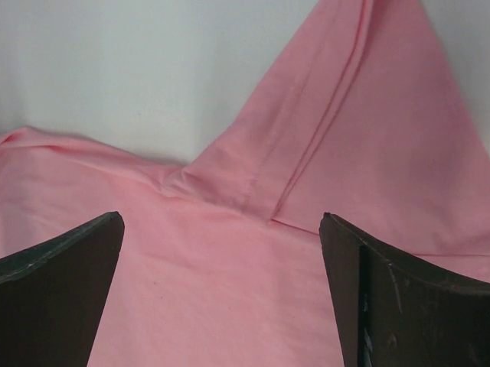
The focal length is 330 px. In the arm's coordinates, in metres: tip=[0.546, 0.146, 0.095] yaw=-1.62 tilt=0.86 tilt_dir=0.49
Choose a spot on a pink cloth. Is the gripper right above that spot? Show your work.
Pink cloth: pixel (349, 141)
Spot straight below the gripper: (279, 193)
Gap right in the picture ~ 0.041 m
Gap up in the picture ~ 0.033 m
Picture right, in the arm's axes = (cos(yaw), sin(yaw)) = (cos(-1.62), sin(-1.62)) = (-0.049, -0.999)
Picture up, in the arm's axes = (-sin(yaw), cos(yaw)) = (0.999, -0.049)
Move = gap right * picture right + gap up * picture up = 0.041 * (-0.049, -0.999) + 0.033 * (0.999, -0.049) = (0.031, -0.043) m
Target = tip + move = (0.546, 0.146) + (0.031, -0.043) = (0.577, 0.103) m
Distance to move = sqrt(0.031**2 + (-0.043)**2) = 0.053 m
Lined up (within 0.02 m)? 0.053 >= 0.02, so no
